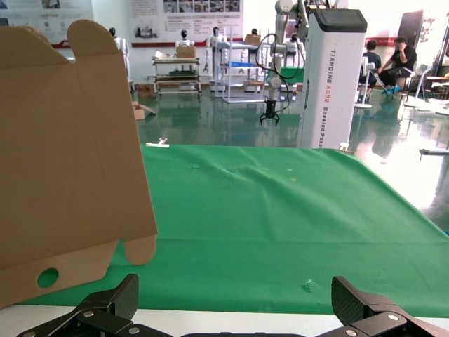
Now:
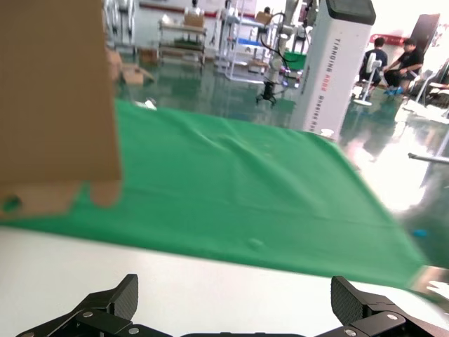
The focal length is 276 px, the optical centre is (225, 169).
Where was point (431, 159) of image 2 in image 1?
[445, 152]
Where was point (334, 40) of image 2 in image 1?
[329, 52]
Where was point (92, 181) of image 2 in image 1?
[126, 239]
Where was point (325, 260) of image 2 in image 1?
[388, 292]
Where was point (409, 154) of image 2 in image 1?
[421, 150]
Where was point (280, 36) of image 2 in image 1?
[274, 55]
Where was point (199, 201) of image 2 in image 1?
[237, 243]
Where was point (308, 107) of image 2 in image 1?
[314, 120]
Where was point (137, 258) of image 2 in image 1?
[188, 321]
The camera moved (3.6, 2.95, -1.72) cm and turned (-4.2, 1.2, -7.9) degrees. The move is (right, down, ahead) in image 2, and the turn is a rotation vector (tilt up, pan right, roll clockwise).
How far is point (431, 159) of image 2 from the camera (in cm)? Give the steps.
Same point in image 1: (445, 152)
Lens distortion: small
With the camera's turn undone = (445, 152) rotated by (4.2, -1.2, 7.9) degrees = (438, 162)
Disparity in x = 438 - 431 = 7 px, too small to triangulate
Depth: about 229.6 cm
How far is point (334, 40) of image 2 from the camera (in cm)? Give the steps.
Same point in image 1: (329, 52)
Lens distortion: small
With the camera's turn undone = (329, 52) rotated by (4.2, -1.2, 7.9) degrees = (343, 44)
Disparity in x = 343 - 334 = 9 px, too small to triangulate
Depth: about 122.3 cm
